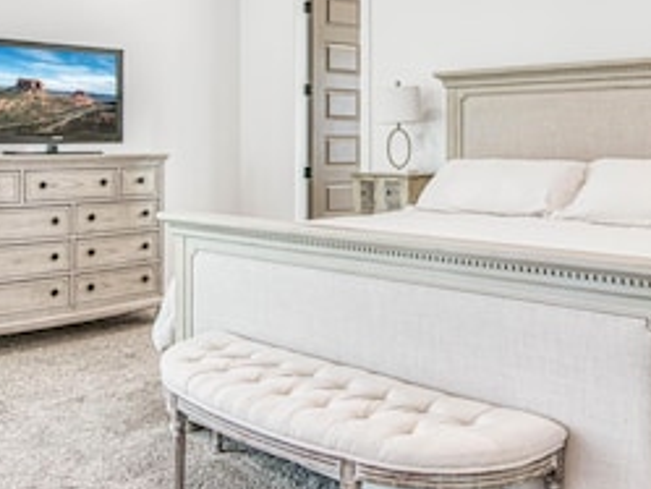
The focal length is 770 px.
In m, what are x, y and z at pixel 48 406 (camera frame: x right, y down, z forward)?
(-1.24, 0.70, 3.44)

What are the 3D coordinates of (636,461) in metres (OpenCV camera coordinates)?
(0.74, 0.51, 2.05)

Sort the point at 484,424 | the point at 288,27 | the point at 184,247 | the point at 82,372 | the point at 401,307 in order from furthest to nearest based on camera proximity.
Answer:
the point at 288,27, the point at 82,372, the point at 184,247, the point at 401,307, the point at 484,424

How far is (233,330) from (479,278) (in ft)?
3.57

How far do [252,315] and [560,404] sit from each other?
1174 mm

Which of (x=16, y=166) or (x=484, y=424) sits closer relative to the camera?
(x=484, y=424)

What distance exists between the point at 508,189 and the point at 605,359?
1.99 metres

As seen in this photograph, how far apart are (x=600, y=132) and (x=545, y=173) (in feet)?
1.46

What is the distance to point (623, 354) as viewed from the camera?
2.03 meters

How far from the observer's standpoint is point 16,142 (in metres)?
4.60

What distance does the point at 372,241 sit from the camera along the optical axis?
2475 mm

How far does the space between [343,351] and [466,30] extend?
9.14ft

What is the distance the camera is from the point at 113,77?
500cm

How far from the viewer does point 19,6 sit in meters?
4.57

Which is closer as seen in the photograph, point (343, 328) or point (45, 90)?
point (343, 328)

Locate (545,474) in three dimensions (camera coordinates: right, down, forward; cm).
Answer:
(54, 56, 210)

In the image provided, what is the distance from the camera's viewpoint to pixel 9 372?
3918 mm

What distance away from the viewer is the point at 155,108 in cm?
543

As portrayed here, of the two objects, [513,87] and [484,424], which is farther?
[513,87]

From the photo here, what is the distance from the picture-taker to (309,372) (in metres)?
2.46

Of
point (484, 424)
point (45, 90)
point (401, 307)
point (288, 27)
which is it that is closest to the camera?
point (484, 424)

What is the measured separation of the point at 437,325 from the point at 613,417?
0.52 m

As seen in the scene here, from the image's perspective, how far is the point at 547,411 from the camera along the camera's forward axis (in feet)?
7.13
